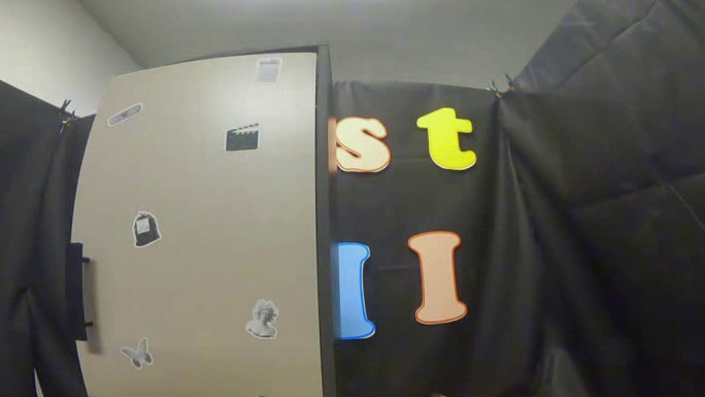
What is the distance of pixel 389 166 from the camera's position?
1.180 meters

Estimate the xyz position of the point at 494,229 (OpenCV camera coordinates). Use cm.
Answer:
(52.2, 11.1, 113.8)

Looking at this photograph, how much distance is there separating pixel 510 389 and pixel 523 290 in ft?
1.372

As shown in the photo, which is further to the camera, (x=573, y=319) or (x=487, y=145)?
(x=487, y=145)

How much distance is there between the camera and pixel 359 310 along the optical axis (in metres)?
0.896

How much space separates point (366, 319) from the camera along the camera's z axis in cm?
89.3

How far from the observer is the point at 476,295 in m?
1.051

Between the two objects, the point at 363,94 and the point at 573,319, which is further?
the point at 363,94

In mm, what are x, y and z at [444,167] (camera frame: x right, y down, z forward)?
(343, -141, 1212)

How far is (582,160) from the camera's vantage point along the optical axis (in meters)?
0.791

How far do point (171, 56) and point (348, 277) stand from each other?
10.462 ft

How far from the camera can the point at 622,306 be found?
57.7cm

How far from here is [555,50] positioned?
868 mm

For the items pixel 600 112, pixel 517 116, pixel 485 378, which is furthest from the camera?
pixel 517 116

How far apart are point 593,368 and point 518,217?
67.9 cm

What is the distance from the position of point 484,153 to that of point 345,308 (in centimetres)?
89.0

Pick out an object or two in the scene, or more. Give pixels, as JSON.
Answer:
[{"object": "handle", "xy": [76, 291]}]

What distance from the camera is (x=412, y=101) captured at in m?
1.351
